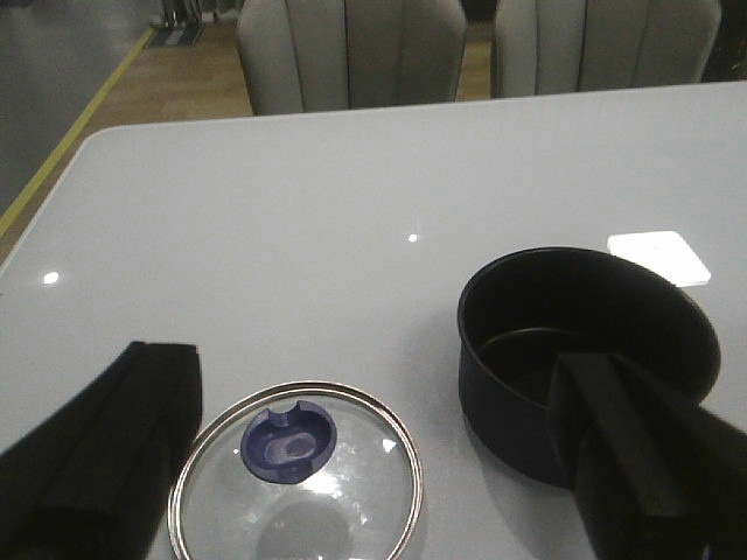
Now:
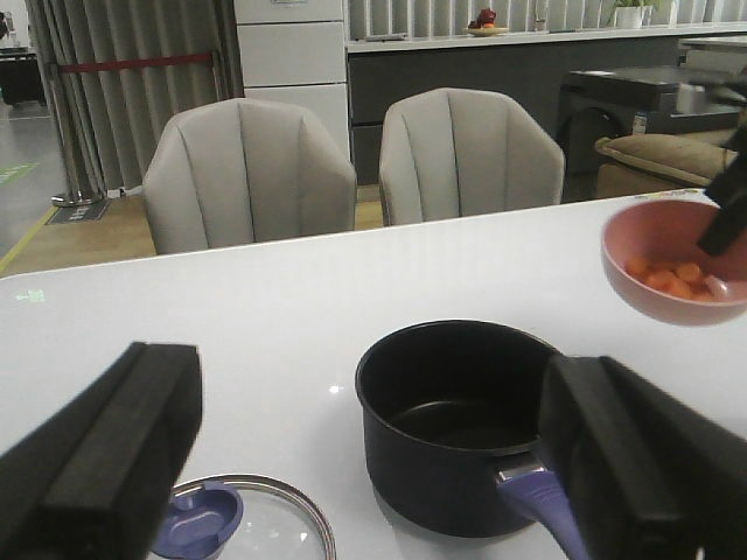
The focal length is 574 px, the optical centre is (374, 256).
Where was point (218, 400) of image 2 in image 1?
[311, 294]
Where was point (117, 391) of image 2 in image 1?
on the gripper
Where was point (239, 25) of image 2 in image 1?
out of view
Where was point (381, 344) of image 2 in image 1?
[483, 273]
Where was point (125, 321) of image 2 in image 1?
[221, 192]
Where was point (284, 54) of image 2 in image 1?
out of view
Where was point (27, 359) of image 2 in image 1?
[130, 226]
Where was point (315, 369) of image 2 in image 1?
[410, 269]
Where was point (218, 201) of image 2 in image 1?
[313, 46]
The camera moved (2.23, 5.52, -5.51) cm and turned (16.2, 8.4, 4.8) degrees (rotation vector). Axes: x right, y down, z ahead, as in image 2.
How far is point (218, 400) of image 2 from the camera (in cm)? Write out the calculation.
Match in image 1: (311, 294)
Lens distortion: small
With the camera's turn undone = (311, 294) rotated by (-16.2, -8.4, -4.8) degrees = (227, 478)
Shift in y = 478 − 400 = 78 px
Pixels from centre = 478 − 256 = 222 px
Depth = (focal length × move down − pixels from centre × move ahead) / shift = (574 × 5.52 − 222 × (-5.51)) / 78 = (3168.48 − (-1223.22)) / 78 = 4391.7 / 78 = 56.3 cm
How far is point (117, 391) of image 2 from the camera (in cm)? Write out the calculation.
Match in image 1: it moves with the camera, so can't triangulate
Estimated depth ≈ 9.8 cm
